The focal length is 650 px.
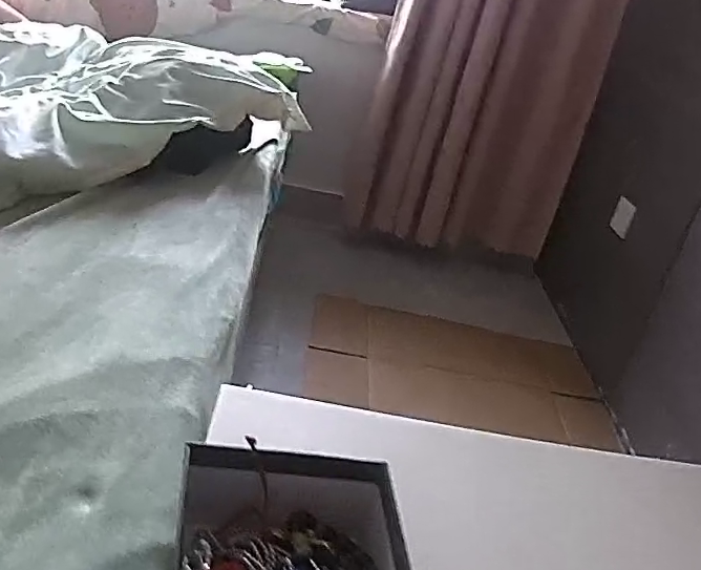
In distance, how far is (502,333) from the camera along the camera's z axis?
5.256 feet

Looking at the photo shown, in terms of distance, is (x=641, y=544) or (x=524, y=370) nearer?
(x=641, y=544)

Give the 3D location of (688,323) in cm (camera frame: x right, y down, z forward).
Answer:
(66.2, 5.0, 115.0)

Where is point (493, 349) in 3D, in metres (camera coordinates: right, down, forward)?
(0.343, 0.149, 1.520)

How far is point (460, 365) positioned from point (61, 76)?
1.034 meters

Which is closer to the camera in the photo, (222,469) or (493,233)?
(222,469)

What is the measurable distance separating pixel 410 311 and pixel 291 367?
0.430 meters

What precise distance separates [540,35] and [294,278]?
93.5 cm

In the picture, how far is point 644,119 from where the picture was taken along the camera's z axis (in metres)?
1.474

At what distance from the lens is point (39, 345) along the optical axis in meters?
0.444

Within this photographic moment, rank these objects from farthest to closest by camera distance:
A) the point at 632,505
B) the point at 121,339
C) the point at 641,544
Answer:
the point at 121,339
the point at 632,505
the point at 641,544

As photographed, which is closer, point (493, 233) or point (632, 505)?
point (632, 505)

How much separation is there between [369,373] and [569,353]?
0.590 metres

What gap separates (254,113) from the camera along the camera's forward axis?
925 millimetres

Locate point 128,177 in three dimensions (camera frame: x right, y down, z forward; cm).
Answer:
(-27.8, -14.5, 78.1)

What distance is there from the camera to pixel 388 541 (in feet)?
0.960

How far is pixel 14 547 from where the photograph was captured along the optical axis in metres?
0.285

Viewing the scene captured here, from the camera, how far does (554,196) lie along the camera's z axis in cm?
183.8

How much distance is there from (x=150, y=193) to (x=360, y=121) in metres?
1.168

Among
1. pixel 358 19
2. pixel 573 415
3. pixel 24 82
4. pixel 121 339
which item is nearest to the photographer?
pixel 121 339

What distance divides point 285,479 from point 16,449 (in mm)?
174

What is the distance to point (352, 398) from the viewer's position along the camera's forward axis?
1.232 meters

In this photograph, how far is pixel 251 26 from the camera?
1.722 meters
